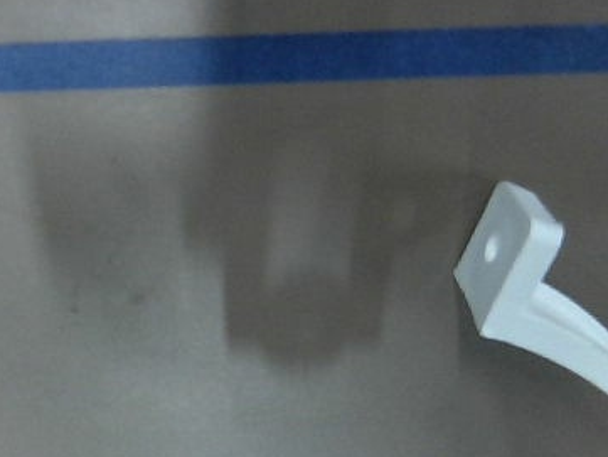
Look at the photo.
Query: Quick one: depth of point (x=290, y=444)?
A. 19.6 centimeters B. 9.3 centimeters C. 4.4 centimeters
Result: A
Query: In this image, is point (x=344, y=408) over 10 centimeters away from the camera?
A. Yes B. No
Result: A
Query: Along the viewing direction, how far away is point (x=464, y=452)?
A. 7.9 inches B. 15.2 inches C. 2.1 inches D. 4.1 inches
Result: A
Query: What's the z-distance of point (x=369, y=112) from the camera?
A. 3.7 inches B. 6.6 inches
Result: B
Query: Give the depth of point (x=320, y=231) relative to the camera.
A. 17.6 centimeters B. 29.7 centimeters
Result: A
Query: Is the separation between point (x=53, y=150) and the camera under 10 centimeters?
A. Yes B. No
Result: B
